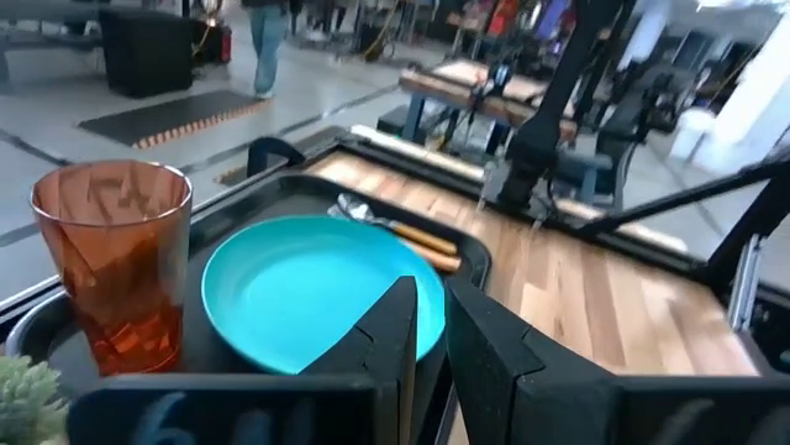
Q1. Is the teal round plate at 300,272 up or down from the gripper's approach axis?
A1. down

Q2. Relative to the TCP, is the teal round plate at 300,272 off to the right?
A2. no

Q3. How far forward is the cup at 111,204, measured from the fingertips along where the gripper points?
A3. 18.2 centimeters

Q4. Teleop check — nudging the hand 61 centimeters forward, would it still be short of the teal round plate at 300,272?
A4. no

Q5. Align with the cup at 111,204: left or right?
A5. left

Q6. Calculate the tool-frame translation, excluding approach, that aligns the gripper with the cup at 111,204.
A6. 22.1 centimeters to the left and 2.9 centimeters down

